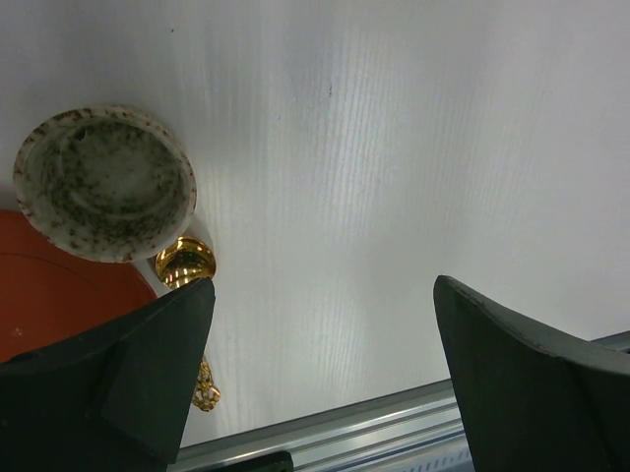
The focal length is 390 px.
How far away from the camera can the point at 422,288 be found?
0.31 meters

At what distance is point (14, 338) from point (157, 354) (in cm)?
18.9

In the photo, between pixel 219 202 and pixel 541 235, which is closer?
pixel 219 202

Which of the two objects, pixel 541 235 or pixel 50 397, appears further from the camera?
pixel 541 235

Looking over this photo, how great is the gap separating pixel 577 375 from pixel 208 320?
4.48 inches

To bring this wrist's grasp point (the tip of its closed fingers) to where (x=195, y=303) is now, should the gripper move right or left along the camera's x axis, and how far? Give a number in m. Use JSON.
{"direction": "left", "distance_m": 0.043}

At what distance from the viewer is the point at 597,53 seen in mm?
259

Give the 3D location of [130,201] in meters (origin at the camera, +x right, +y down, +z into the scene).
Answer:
(-0.102, -0.019, 0.205)

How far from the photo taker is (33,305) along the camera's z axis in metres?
0.22

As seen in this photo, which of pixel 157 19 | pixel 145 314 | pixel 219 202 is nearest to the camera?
pixel 145 314

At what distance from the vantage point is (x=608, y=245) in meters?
0.36

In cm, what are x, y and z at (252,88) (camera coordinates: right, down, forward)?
(-3.6, -7.9, 20.3)

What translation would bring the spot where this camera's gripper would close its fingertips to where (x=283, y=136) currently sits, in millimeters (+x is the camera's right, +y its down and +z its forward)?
(-22, -76, 70)

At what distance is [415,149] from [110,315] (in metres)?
0.22

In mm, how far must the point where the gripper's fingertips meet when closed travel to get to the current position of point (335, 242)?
116

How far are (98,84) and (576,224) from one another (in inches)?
14.56

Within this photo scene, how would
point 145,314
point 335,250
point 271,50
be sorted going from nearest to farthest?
1. point 145,314
2. point 271,50
3. point 335,250

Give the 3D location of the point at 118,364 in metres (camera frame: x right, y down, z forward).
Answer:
(-0.043, 0.027, 0.082)

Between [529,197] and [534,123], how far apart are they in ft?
0.20

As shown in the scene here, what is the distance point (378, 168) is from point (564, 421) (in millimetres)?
196

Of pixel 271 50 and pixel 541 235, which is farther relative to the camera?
pixel 541 235

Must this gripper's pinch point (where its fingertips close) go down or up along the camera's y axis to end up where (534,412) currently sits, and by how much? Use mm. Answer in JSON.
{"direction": "down", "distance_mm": 17}

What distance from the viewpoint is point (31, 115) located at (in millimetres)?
178

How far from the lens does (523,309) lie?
1.208ft

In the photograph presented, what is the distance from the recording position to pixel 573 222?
33.2cm

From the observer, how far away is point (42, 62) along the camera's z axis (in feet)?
0.56

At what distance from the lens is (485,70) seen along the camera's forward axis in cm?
23.9
